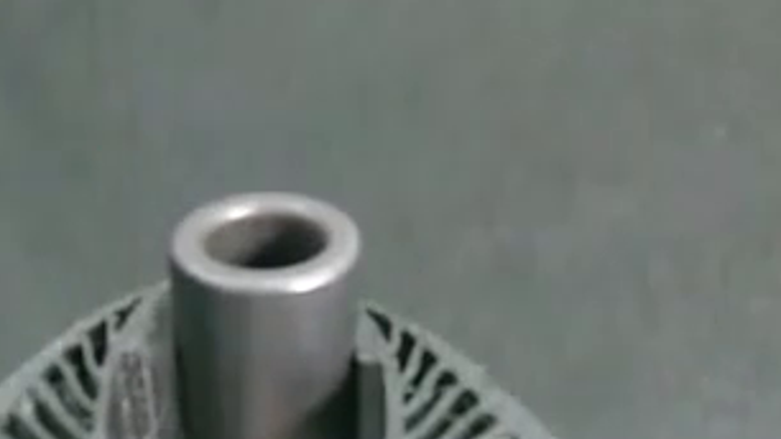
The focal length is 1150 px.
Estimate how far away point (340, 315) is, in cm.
11.9
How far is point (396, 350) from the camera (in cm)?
12.2
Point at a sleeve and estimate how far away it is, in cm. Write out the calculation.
Location: (261, 419)
Opposite edges: (177, 380), (348, 380)
Size in the image = 348 - 177 = 171 px
True size ≈ 1.8 cm
Depth = focal length * true size / size in the image = 1150 * 1.8 / 171 = 12.1 cm
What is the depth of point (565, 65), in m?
0.241
